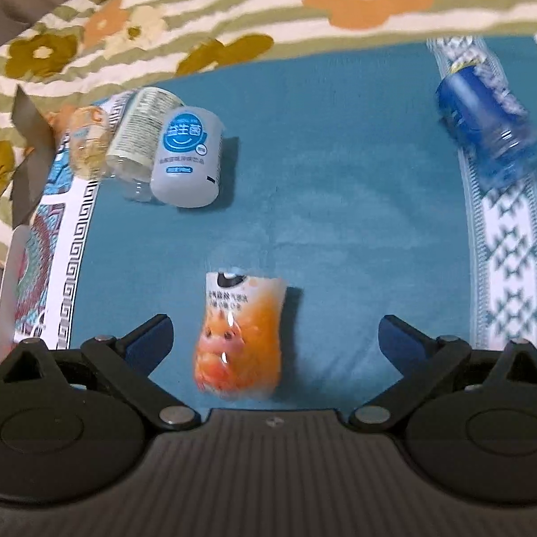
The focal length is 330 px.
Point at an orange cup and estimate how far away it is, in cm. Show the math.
Position in the image: (239, 338)
Edge pixels: (200, 330), (279, 341)
Apparent size = sqrt((279 - 200)**2 + (341 - 330)**2) = 80 px
Physical size ~ 5.3 cm
Distance = focal length * physical size / apparent size = 330 * 5.3 / 80 = 21.9 cm
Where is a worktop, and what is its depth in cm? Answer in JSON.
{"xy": [335, 197], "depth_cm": 26.7}
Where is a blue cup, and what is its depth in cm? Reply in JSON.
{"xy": [489, 126], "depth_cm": 18.6}
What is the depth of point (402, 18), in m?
0.523
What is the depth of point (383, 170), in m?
0.260
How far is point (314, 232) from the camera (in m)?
0.265
